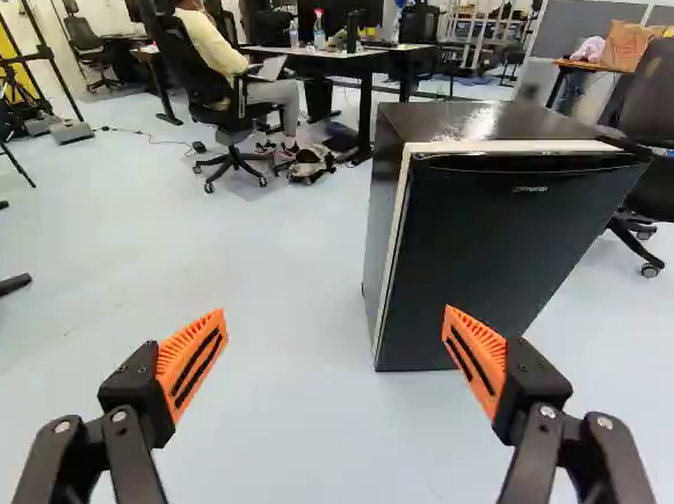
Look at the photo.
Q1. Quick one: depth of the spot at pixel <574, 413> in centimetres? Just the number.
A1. 91

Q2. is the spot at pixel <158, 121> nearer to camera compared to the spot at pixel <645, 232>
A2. nope

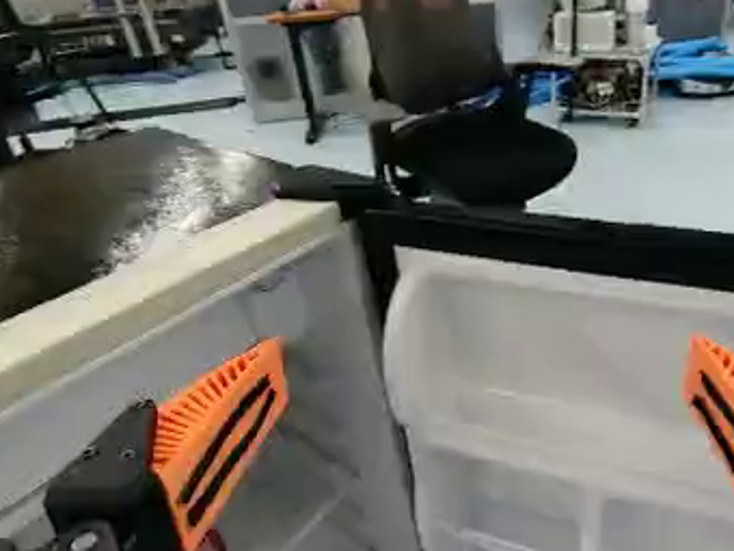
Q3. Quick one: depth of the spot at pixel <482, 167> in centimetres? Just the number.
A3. 137

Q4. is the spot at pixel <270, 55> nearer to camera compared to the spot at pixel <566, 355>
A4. nope

